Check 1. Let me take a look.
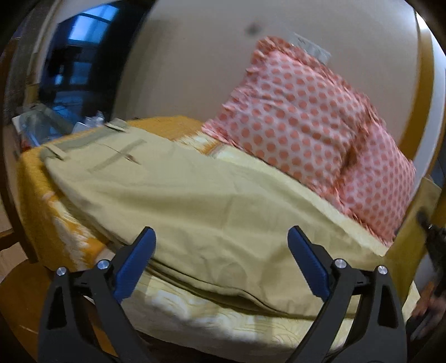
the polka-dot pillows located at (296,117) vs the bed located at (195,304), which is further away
I think the polka-dot pillows.

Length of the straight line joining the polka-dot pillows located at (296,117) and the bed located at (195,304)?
It's about 53.4 cm.

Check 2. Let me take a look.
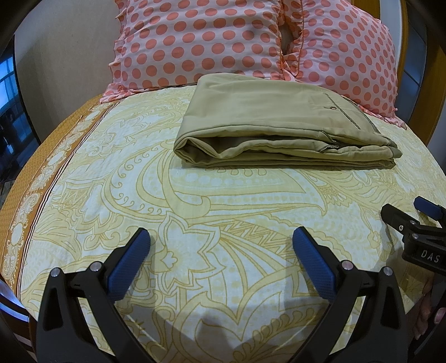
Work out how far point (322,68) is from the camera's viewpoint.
Depth: 30.6 cm.

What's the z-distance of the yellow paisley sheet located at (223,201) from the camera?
14.4 cm or so.

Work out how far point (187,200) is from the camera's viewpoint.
Approximately 14.5 cm.

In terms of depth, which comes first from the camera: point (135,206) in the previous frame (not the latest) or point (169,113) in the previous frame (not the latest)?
Point (135,206) in the previous frame (not the latest) sits closer.

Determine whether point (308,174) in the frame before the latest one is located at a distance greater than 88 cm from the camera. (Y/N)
N

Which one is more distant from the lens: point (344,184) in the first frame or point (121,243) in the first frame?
Probably point (344,184) in the first frame.

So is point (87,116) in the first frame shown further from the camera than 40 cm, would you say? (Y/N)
Y

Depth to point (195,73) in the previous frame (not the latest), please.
I'd say 60.1 cm.

